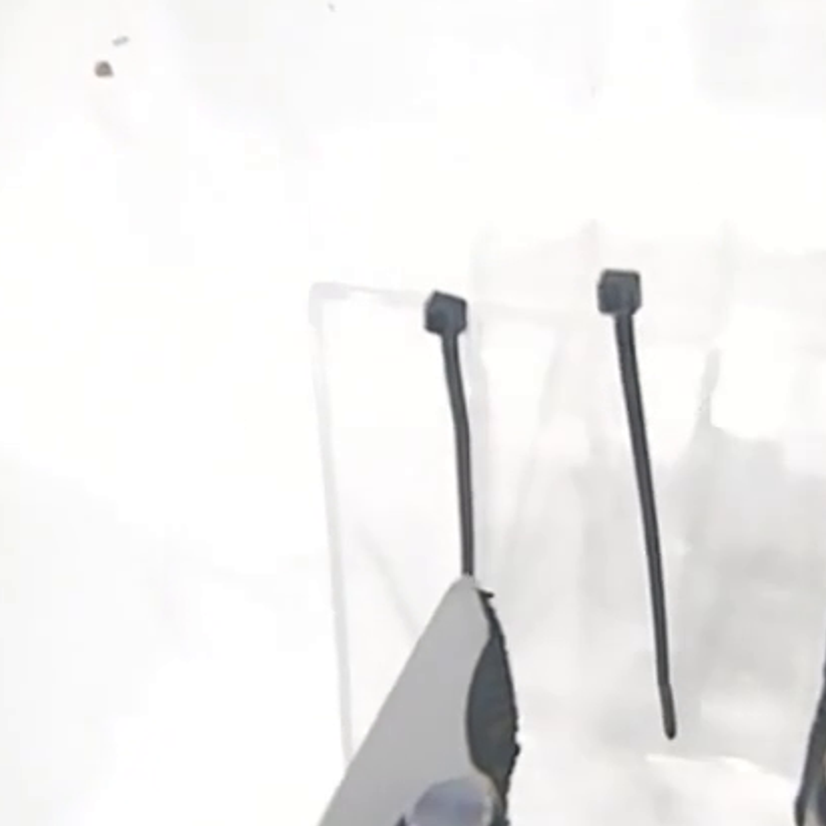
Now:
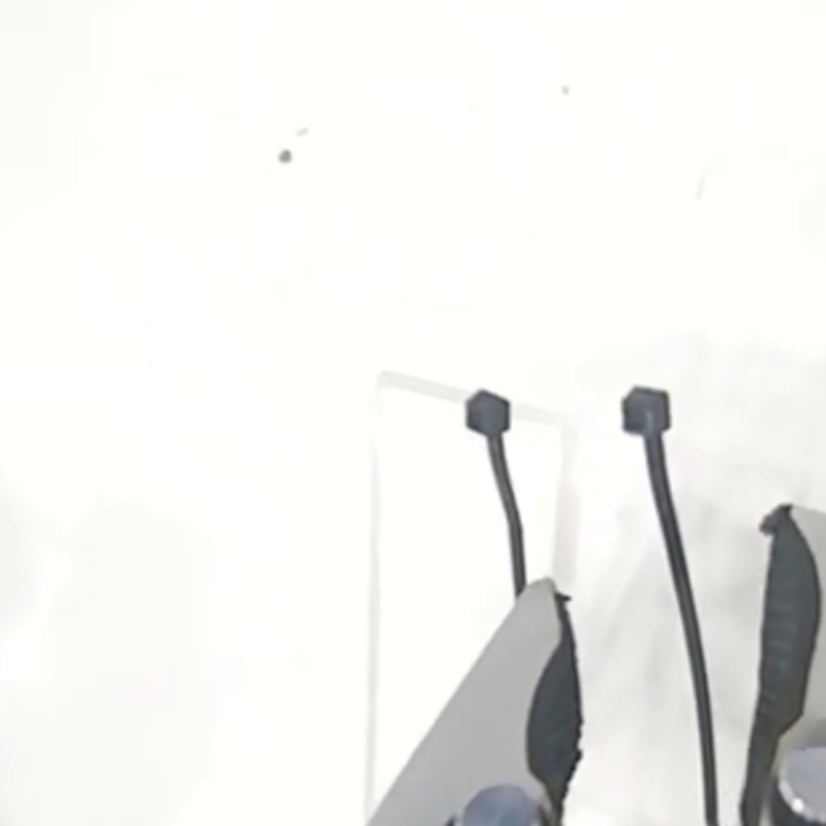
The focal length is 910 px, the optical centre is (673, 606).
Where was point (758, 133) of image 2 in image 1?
[650, 24]
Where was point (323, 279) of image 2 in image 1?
[178, 205]
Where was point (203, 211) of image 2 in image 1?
[9, 137]
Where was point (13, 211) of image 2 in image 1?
out of view
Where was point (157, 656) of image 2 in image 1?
[22, 645]
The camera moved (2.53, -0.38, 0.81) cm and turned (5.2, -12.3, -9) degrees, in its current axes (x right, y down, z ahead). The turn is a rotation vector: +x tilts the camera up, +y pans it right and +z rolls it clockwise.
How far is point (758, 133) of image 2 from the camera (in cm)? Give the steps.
Match in image 1: (650, 24)
Lens distortion: small
Without the rotation = (650, 24) rotated by (-5.2, 12.3, 9) degrees = (927, 139)
Disparity in x = 927 - 758 = 169 px
Pixels from centre = 927 - 673 = 254 px
Depth = (focal length * move right - pixels from centre * move ahead) / disparity = (910 * 2.53 - 254 * 0.81) / 169 = (2302.3 - 205.74) / 169 = 2096.56 / 169 = 12.4 cm
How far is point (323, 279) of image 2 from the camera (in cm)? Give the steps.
Match in image 1: (178, 205)
Lens distortion: too large to triangulate
Estimated depth ≈ 16.7 cm
